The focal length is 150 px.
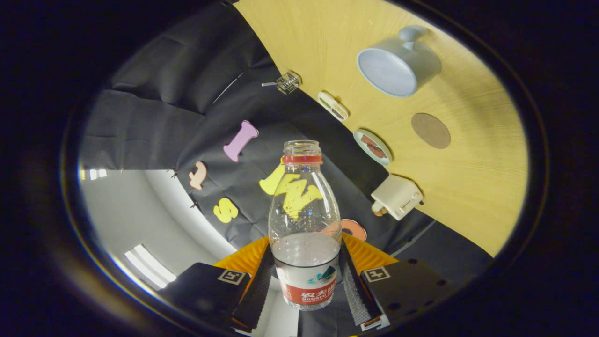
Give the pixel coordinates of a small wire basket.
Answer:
(287, 82)

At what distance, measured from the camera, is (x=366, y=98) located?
13.01 inches

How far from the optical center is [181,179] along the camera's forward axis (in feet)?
3.787

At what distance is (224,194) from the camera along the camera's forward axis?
1.053 m

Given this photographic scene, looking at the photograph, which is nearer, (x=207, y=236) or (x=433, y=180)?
(x=433, y=180)

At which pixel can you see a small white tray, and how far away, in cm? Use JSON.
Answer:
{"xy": [332, 106], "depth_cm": 55.0}

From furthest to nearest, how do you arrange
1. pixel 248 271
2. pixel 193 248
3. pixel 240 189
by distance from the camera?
pixel 193 248, pixel 240 189, pixel 248 271

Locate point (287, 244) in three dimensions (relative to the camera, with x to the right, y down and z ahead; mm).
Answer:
(-11, 55, 95)

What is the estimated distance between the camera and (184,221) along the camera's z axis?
4.325ft

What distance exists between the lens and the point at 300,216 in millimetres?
96

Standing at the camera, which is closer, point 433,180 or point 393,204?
point 433,180

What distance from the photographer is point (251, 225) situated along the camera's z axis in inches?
41.47

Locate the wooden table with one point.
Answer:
[472,196]

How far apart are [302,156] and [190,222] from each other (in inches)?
73.94

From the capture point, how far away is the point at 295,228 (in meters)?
0.095

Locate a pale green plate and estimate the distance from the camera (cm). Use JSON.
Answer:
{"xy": [372, 146], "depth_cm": 54.6}

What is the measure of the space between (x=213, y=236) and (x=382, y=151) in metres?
1.674

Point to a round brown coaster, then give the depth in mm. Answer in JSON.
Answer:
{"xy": [430, 130], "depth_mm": 219}

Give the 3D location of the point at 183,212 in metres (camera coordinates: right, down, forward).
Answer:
(-1.377, 0.504, 1.305)

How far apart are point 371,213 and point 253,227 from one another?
32.88 inches

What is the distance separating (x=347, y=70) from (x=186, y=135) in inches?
50.28

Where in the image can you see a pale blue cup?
(390, 70)

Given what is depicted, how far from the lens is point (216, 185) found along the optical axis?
3.462ft
